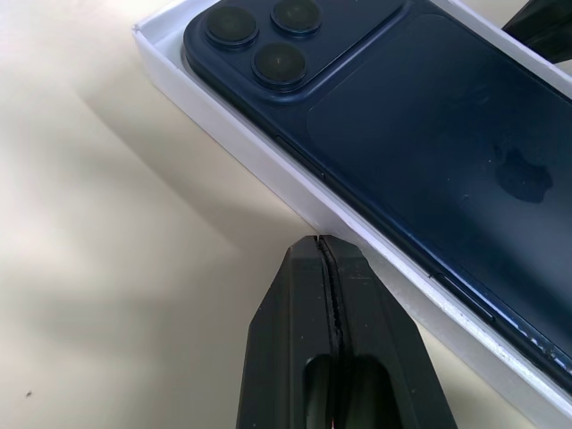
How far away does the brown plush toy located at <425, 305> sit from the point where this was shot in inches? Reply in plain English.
This image doesn't seem to have a brown plush toy in it.
Give the pixel coordinates of a shallow white box.
<269, 171>
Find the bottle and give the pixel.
There isn't a bottle in this view.
